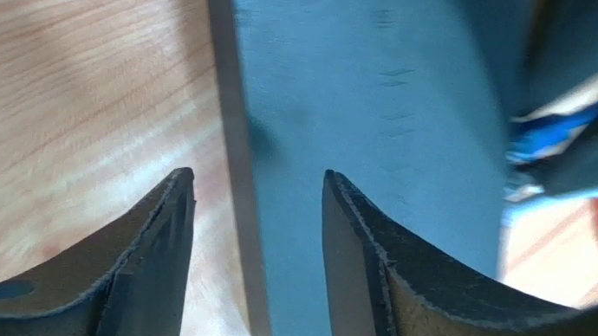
Operator: hey which is further back, point <242, 314> or point <498, 70>
Options: point <242, 314> | point <498, 70>
Robot: point <242, 314>
Operator: Order point <126, 306> and point <438, 100> by distance to the camera: which is closest?
Options: point <126, 306> | point <438, 100>
Robot: point <126, 306>
Operator: point <529, 231> vs point <272, 333>, which is further away
Options: point <272, 333> | point <529, 231>
Robot: point <529, 231>
Operator: Between point <242, 314> and point <438, 100>, how far is it?
Options: 4.2 inches | 20.2 inches | 9.3 inches
Robot: 4.2 inches
Operator: Depth estimate for point <387, 286>, please.
Options: 3.1 inches | 1.5 inches | 0.7 inches
Robot: 3.1 inches
Operator: What's the straight distance from point <387, 286> over to point <126, 306>?
Robot: 1.4 inches.
